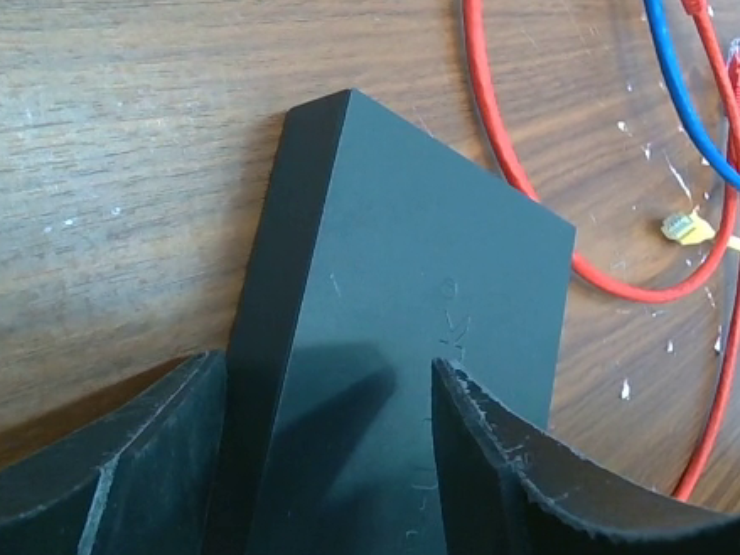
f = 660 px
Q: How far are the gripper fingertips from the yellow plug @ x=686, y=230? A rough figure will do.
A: 23 cm
